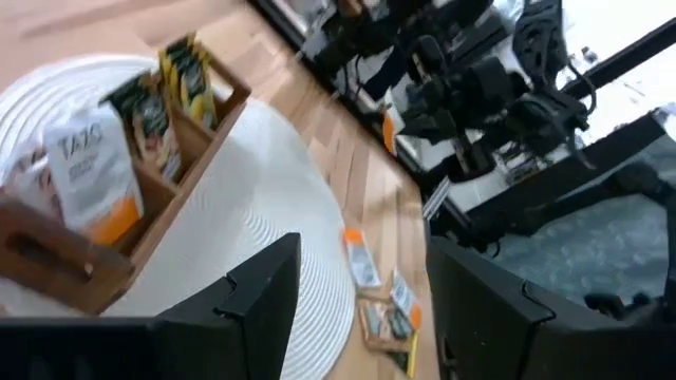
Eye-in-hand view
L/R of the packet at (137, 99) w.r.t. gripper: Left
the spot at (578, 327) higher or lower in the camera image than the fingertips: Lower
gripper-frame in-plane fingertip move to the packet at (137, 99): Left by 15.9 centimeters, then up by 3.5 centimeters
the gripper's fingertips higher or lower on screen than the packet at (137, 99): Lower
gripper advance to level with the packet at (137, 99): 15.9 centimeters
